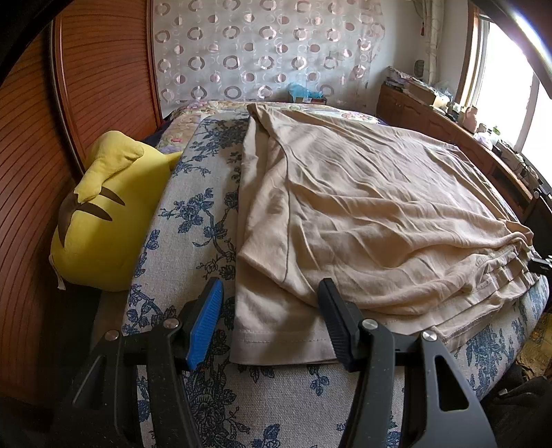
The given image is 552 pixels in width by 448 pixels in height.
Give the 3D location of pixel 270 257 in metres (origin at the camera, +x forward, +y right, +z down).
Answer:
(0.116, 0.000, 0.014)

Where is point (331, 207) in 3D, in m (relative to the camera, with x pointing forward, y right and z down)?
(0.150, 0.044, -0.018)

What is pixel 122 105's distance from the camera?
580 mm

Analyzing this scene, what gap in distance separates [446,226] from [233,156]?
22.5 centimetres

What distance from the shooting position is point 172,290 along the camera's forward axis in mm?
114

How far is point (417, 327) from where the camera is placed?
0.097m

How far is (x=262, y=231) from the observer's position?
12.8cm

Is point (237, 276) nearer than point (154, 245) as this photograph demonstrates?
Yes

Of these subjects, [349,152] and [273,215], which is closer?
[273,215]

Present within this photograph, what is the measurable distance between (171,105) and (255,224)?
6.794ft

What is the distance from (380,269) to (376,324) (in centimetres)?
5.8

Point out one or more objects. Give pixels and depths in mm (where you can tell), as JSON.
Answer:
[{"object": "large beige garment", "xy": [362, 207], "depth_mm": 149}, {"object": "patterned curtain", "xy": [262, 52], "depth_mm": 1349}, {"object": "wooden headboard", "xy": [41, 172]}, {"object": "yellow plush toy", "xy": [104, 221], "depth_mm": 272}, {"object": "flower-print bed cover", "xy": [193, 214], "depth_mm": 157}]

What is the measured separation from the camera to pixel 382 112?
1.743 meters

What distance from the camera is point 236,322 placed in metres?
0.096

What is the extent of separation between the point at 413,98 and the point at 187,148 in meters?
2.042

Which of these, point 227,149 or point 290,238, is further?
point 227,149

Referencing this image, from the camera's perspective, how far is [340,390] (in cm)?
8.2

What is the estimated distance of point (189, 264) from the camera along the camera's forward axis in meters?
0.128
